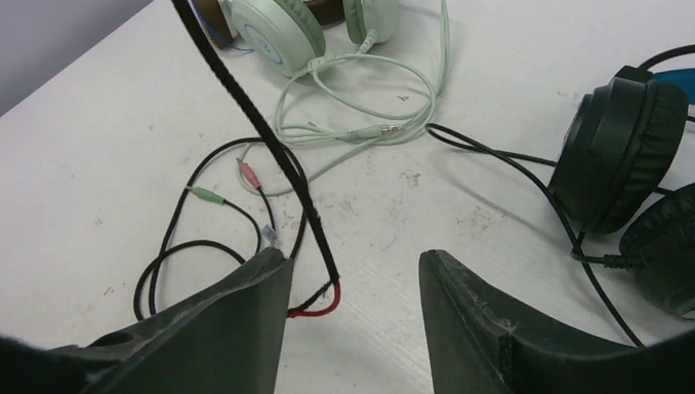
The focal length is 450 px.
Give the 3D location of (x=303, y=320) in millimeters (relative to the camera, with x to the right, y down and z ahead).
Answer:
(-32, 93, 336)

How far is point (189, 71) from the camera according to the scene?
1.786ft

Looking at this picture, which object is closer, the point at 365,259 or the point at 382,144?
the point at 365,259

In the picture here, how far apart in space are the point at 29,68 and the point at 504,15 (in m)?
0.623

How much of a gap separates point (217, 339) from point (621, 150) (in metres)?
0.243

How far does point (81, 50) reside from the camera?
2.157 feet

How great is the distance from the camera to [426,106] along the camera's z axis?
0.408 meters

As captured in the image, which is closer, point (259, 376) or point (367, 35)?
point (259, 376)

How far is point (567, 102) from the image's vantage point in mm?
380

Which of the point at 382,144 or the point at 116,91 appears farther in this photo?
the point at 116,91

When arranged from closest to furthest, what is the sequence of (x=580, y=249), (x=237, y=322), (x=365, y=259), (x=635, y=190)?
(x=237, y=322) → (x=635, y=190) → (x=580, y=249) → (x=365, y=259)

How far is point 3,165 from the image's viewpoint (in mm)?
538

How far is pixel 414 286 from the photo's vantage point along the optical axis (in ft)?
1.075

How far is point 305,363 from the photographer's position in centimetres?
31.8

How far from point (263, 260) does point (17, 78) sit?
676mm

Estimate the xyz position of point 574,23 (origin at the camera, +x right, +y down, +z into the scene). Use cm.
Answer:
(22.3, -17.0, 42.7)

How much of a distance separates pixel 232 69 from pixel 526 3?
332mm

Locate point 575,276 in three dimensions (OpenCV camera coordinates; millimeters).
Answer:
(158, 55, 301)

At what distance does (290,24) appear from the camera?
0.412 metres

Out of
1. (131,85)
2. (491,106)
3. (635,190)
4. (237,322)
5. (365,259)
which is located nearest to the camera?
(237,322)

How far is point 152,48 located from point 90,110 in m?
0.113

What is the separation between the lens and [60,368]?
44 millimetres
